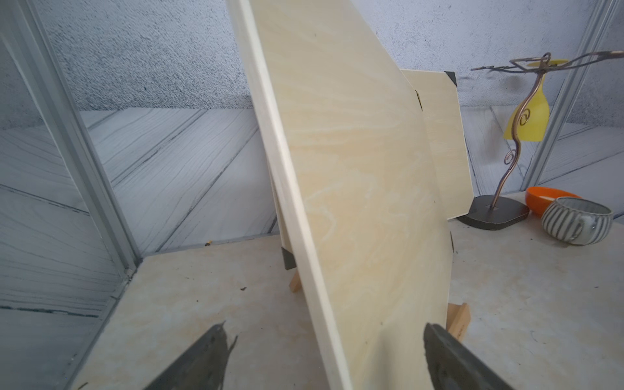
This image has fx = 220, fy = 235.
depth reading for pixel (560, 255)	0.44m
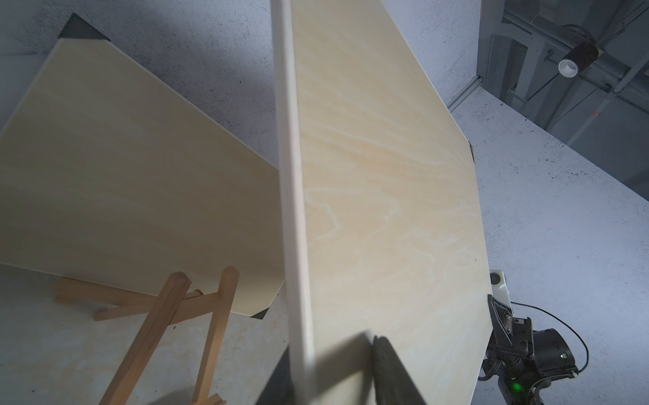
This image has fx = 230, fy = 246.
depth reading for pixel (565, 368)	0.38m
